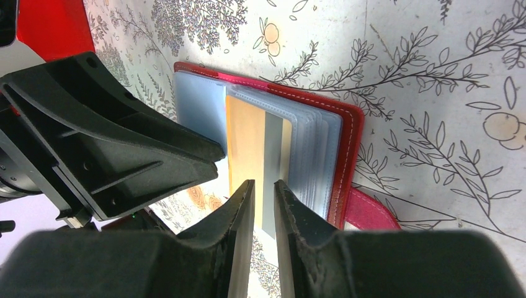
Find the left/right offset of the fern-printed table cover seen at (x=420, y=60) relative to the tips of the gripper. Report lengths in metres. Just the number. Count right as positive. 0.056
Guess how far the fern-printed table cover is from the lens. Report lengths in metres. Just the number. 0.095
